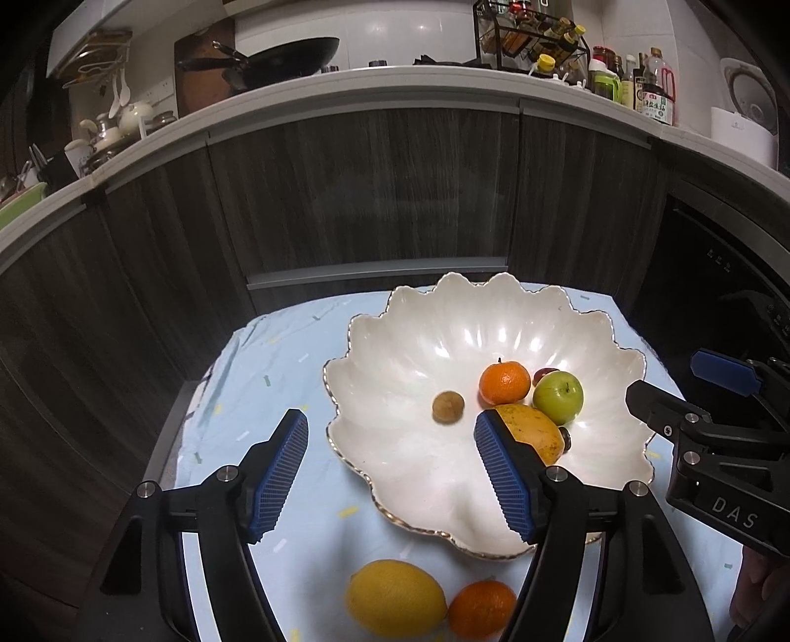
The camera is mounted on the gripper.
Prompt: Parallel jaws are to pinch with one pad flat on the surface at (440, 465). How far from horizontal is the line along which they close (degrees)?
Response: 86

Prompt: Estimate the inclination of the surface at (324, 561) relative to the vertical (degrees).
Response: 90

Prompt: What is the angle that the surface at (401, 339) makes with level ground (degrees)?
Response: 49

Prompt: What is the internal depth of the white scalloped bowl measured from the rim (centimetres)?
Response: 6

